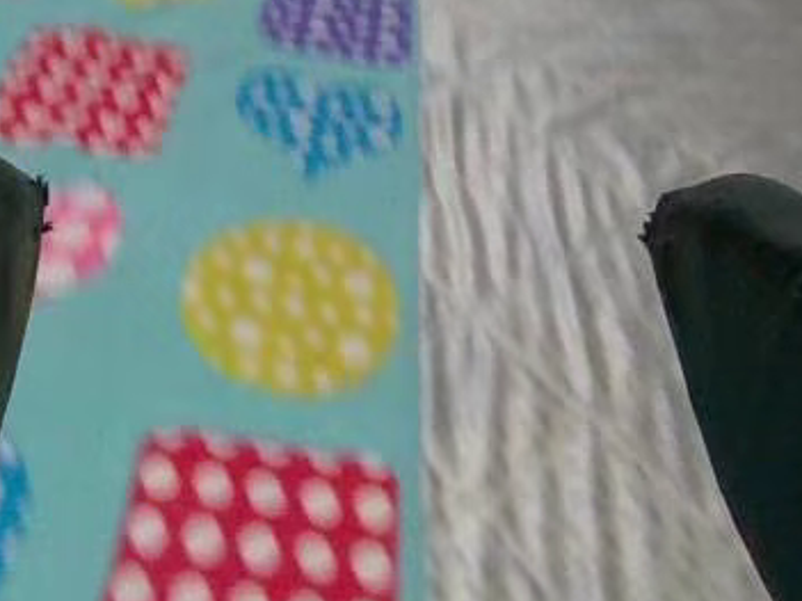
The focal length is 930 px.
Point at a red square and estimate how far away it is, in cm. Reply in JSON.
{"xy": [254, 579], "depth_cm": 43.5}
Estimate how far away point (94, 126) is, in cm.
65.8
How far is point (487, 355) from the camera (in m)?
0.554
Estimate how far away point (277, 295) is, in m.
0.564
